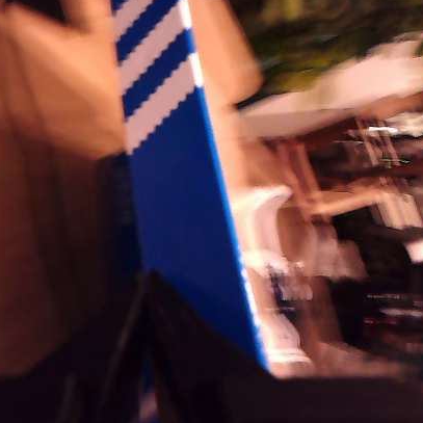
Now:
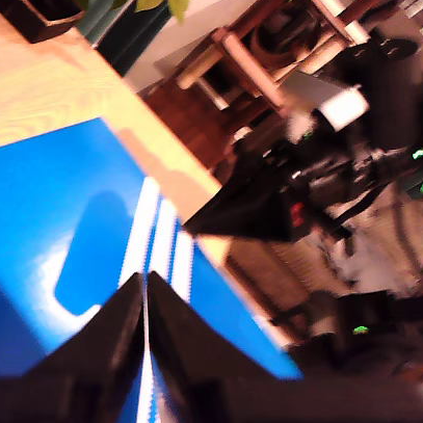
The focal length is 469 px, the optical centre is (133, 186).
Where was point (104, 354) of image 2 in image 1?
on the gripper
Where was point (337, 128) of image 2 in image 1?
out of view
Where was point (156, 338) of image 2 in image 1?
on the gripper
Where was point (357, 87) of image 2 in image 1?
out of view
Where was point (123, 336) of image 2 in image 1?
on the gripper
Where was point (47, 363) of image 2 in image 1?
on the gripper
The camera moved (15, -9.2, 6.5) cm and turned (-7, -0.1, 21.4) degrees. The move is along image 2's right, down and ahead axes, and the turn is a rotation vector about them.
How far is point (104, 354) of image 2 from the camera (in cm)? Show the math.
Match in image 1: it moves with the camera, so can't triangulate
Estimated depth ≈ 8.7 cm
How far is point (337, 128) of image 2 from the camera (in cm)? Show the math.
Match in image 1: out of view, so can't triangulate
Estimated depth ≈ 37.0 cm
